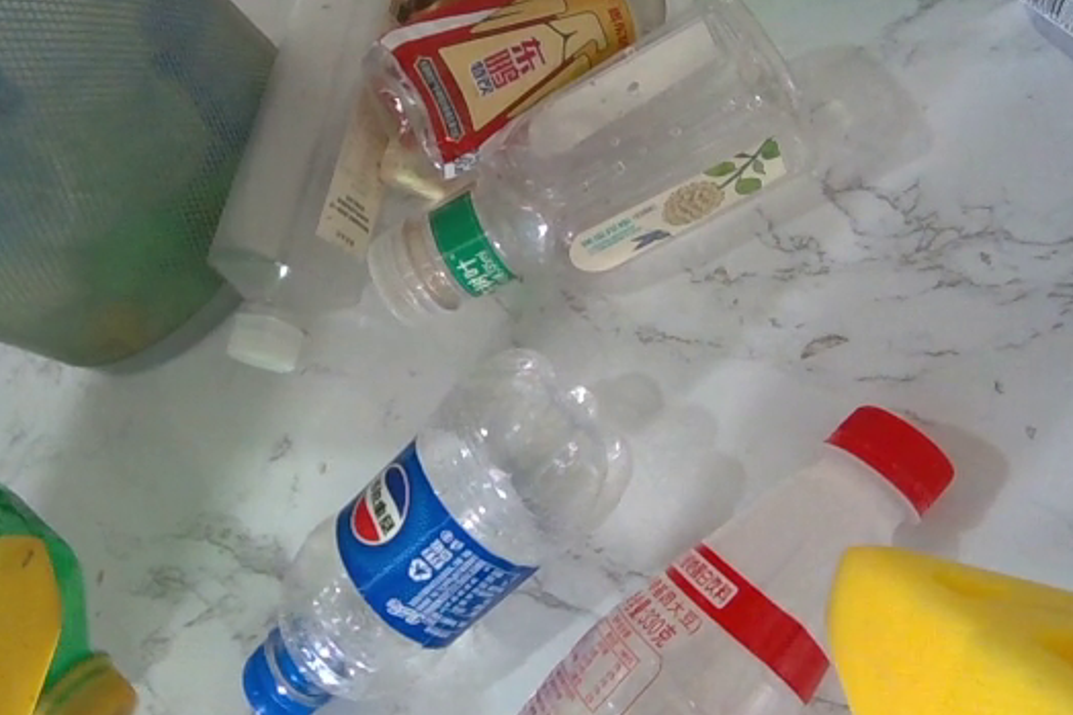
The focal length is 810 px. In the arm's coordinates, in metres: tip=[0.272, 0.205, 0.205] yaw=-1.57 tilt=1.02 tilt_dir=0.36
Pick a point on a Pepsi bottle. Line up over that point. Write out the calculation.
Pepsi bottle: at (512, 472)
Going straight down, the gripper lands at: (725, 650)
Offset right in the image ≈ -0.050 m
Offset up in the image ≈ 0.048 m
Image right, in the arm's axes = (cos(yaw), sin(yaw)) = (cos(-1.57), sin(-1.57)) = (0.001, -1.000)
Image up, in the arm's axes = (-sin(yaw), cos(yaw)) = (1.000, 0.001)
Move = offset right * image right + offset up * image up = -0.050 * (0.001, -1.000) + 0.048 * (1.000, 0.001) = (0.048, 0.050) m
Target = tip + move = (0.272, 0.205) + (0.048, 0.050) = (0.320, 0.255) m
Length of the move = sqrt(0.048^2 + 0.050^2) = 0.069 m
Lined up to begin with (within 0.02 m)? 0.069 >= 0.02, so no
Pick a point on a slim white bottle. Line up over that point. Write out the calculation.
Slim white bottle: at (295, 232)
Going straight down, the gripper lands at: (725, 650)
Offset right in the image ≈ -0.147 m
Offset up in the image ≈ 0.162 m
Image right, in the arm's axes = (cos(yaw), sin(yaw)) = (cos(-1.57), sin(-1.57)) = (0.001, -1.000)
Image up, in the arm's axes = (-sin(yaw), cos(yaw)) = (1.000, 0.001)
Move = offset right * image right + offset up * image up = -0.147 * (0.001, -1.000) + 0.162 * (1.000, 0.001) = (0.162, 0.147) m
Target = tip + move = (0.272, 0.205) + (0.162, 0.147) = (0.434, 0.352) m
Length of the move = sqrt(0.162^2 + 0.147^2) = 0.219 m
Lined up to begin with (within 0.02 m)? 0.219 >= 0.02, so no
